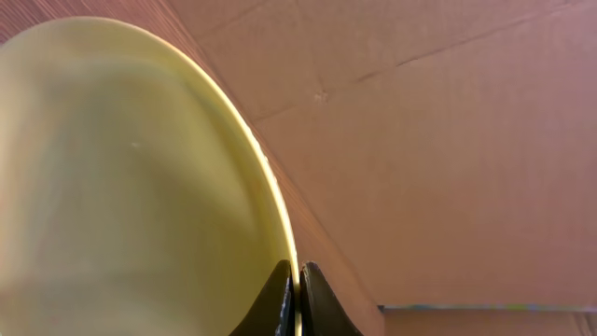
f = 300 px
- How far is pixel <61, 232> from me, looking through this camera?
Options: 2.7 inches | 27.8 inches | 12.7 inches | 5.8 inches
- 5.8 inches
- Please give distance of pixel <423, 184> from pixel <563, 184>.
Options: 8.3 inches | 4.2 inches
- 8.3 inches
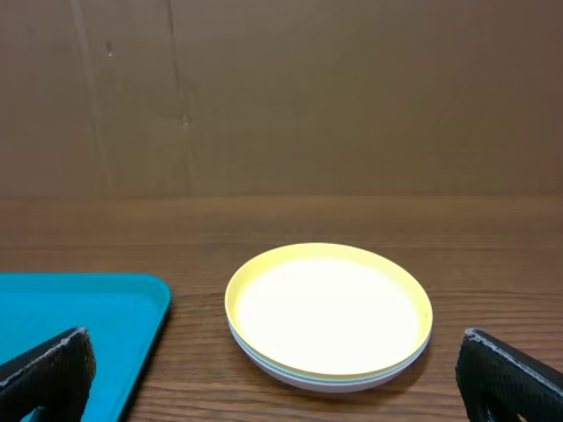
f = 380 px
- How far is pixel <81, 290> from me, looking through this camera?
Options: 16.0 inches | 8.8 inches | 4.8 inches | 2.6 inches
- 16.0 inches
- Please give distance of pixel <205, 233> from pixel <131, 379>.
Options: 16.2 inches | 10.2 inches
- 10.2 inches
